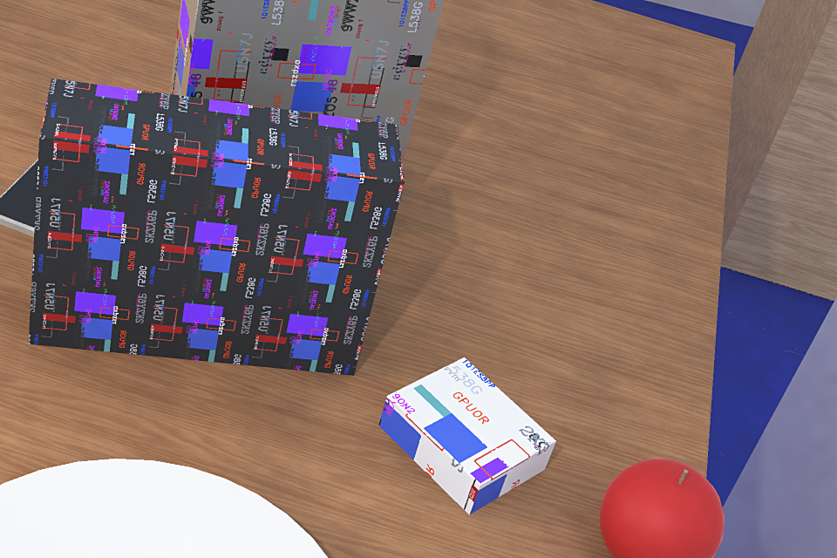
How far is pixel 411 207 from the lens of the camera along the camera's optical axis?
3.531 ft

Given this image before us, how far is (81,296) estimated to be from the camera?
86.1 centimetres

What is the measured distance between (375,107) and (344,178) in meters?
0.15

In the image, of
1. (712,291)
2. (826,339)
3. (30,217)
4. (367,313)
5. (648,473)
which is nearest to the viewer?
(648,473)

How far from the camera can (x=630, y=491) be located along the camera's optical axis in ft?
2.69

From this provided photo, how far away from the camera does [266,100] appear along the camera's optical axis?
0.94 m

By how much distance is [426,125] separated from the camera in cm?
116.5

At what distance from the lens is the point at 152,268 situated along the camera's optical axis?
851 millimetres

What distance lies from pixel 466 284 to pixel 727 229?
1.38 m

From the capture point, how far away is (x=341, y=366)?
0.92 metres

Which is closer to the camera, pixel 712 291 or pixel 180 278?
pixel 180 278

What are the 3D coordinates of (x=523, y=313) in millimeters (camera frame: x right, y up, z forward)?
(75, -25, 1010)

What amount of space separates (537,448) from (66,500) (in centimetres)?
28.2

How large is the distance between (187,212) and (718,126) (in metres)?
0.60

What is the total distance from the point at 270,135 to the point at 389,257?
0.715ft

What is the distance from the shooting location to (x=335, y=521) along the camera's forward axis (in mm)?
830

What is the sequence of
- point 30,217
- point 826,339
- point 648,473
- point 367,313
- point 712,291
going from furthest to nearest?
1. point 826,339
2. point 712,291
3. point 30,217
4. point 367,313
5. point 648,473

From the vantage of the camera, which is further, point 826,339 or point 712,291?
point 826,339

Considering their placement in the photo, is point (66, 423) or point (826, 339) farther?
point (826, 339)

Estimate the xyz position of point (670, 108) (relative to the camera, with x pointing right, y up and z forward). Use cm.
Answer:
(22.6, 15.3, 126.9)

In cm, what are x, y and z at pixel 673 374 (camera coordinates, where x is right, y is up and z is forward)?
(17.9, -6.7, 99.5)

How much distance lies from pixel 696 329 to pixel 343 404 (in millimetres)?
289

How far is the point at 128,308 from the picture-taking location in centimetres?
87.0
